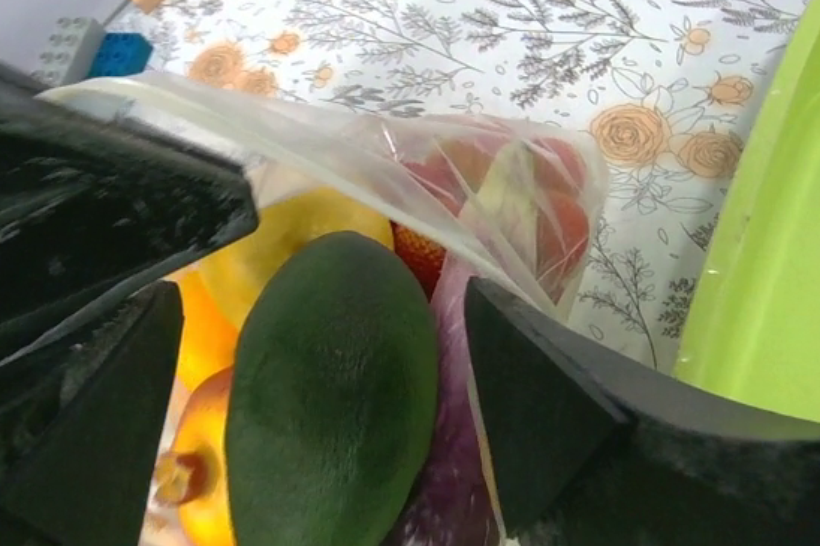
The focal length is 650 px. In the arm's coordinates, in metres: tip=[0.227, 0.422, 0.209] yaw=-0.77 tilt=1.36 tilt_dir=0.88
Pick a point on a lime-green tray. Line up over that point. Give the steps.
Lime-green tray: pixel (819, 331)
Going straight down, the gripper lands at: (345, 316)
Gap right in the image ≈ 0.157 m
Gap up in the image ≈ 0.029 m, ignoring height (the point only appears below the landing spot because of the viewpoint)
Image right, in the arm's axes = (cos(yaw), sin(yaw)) = (cos(-0.77), sin(-0.77)) = (0.718, -0.696)
Image up, in the arm's axes = (-sin(yaw), cos(yaw)) = (0.696, 0.718)
Move = gap right × image right + gap up × image up = 0.157 × (0.718, -0.696) + 0.029 × (0.696, 0.718) = (0.133, -0.088) m
New position = tip + move = (0.227, 0.422) + (0.133, -0.088) = (0.360, 0.334) m
Distance to move = √(0.133² + (-0.088)²) = 0.159 m
Already lined up (within 0.02 m)? 0.159 ≥ 0.02, so no
